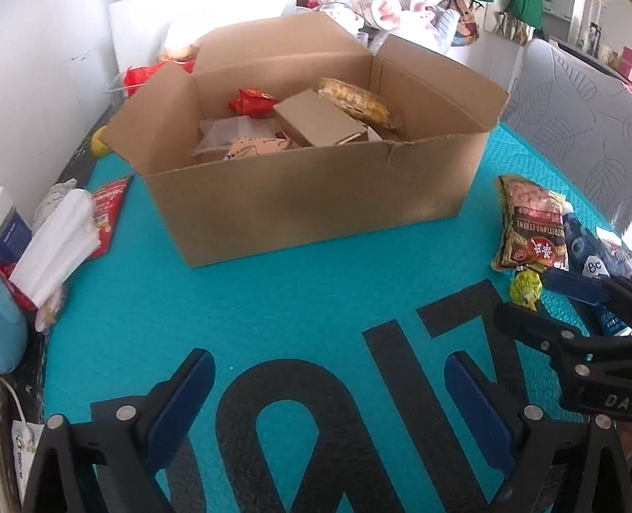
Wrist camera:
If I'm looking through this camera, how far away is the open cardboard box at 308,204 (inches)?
About 7.2 in.
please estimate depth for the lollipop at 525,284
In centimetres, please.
About 16.1 cm.
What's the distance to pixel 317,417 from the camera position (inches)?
About 5.5 in.
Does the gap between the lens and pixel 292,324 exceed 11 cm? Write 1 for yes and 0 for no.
1
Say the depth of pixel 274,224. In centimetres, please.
About 18.7 cm.
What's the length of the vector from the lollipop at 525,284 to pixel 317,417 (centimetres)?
About 16.1 cm.
